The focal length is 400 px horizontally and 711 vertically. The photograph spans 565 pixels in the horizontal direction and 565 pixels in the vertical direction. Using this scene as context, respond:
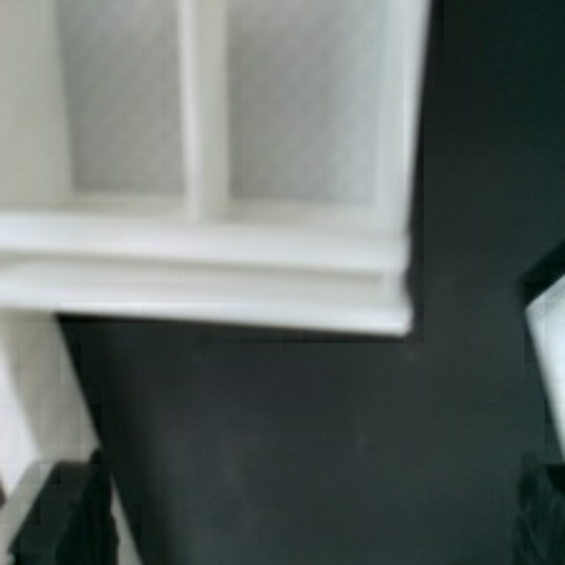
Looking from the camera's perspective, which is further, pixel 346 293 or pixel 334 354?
pixel 334 354

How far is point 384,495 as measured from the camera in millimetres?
187

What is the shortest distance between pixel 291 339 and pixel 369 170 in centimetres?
5.3

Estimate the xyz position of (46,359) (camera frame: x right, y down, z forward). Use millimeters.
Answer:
(-102, 19, 170)

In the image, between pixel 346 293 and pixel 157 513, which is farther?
pixel 157 513

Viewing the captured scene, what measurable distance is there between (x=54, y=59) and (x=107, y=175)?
3.0cm

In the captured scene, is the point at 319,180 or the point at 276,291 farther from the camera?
the point at 319,180

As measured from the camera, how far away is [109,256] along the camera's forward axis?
0.378ft

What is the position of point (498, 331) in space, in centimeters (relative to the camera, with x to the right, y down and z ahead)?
(8.8, 1.3, 16.6)

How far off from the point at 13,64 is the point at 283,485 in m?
0.147

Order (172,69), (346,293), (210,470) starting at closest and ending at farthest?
1. (346,293)
2. (172,69)
3. (210,470)

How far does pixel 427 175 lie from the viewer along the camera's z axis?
0.510 feet

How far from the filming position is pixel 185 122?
157 mm

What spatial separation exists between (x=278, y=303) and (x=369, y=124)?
65mm

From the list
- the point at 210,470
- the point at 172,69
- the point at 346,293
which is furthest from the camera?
the point at 210,470

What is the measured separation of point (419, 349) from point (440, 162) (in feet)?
0.149

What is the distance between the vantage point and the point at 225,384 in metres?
0.181

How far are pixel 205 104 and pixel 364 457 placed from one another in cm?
11.3

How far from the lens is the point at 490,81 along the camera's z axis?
0.146m

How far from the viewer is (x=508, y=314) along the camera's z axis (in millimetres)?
164

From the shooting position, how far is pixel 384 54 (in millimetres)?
146

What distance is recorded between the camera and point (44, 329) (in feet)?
0.558

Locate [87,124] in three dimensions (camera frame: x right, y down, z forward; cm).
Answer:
(-8.0, -3.4, 16.0)
